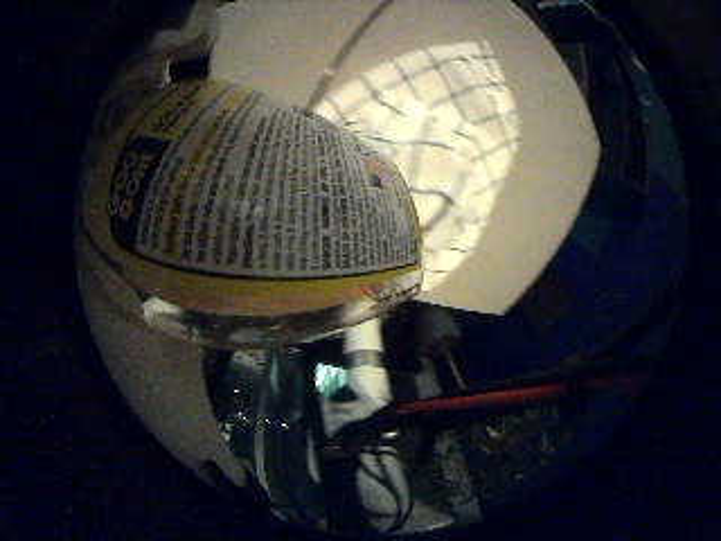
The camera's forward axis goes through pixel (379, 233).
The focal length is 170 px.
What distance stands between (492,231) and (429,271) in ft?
0.57

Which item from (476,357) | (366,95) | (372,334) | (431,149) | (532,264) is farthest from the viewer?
(476,357)

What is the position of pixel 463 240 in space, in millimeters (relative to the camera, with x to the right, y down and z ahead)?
(159, 21, 317)

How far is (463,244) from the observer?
321 millimetres

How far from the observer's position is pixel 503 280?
0.42 m

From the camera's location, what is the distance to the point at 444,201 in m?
0.18

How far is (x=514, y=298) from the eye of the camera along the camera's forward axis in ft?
1.57

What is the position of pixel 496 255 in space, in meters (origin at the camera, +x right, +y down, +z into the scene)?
(0.290, 0.068, 0.377)

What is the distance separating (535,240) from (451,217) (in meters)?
0.40

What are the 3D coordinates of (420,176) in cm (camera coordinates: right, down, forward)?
(3.9, -5.6, 17.3)

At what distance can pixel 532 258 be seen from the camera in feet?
1.34

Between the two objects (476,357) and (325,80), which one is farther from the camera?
(476,357)

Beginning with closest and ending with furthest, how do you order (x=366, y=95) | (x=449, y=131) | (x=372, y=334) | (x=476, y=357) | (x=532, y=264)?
(x=366, y=95), (x=449, y=131), (x=372, y=334), (x=532, y=264), (x=476, y=357)

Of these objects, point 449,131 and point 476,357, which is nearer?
point 449,131

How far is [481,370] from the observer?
100.2cm

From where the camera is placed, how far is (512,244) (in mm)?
371

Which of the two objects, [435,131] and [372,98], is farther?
[372,98]

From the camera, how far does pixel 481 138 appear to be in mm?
244

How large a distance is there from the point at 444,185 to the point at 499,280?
16.32 inches

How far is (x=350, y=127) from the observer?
221 millimetres

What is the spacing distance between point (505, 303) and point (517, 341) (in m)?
1.19

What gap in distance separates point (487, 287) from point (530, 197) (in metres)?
0.27

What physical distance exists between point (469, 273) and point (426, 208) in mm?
295
